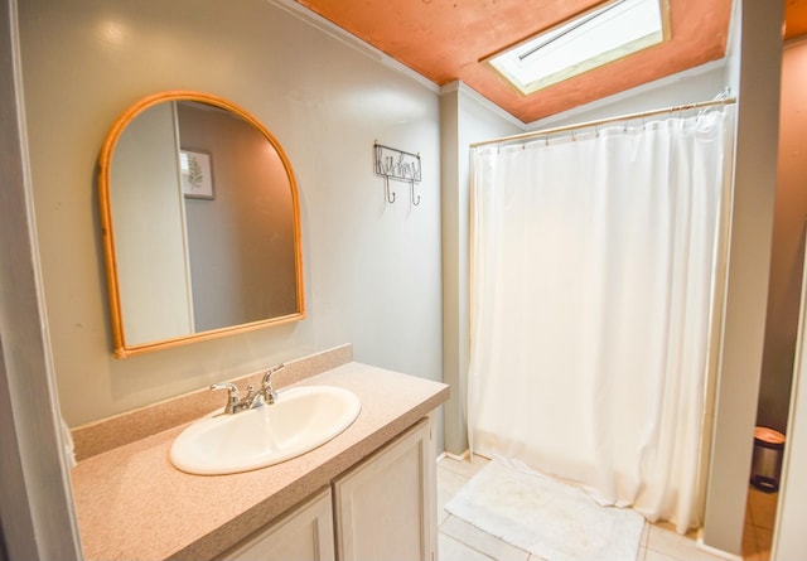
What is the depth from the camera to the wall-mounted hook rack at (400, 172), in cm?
181.3
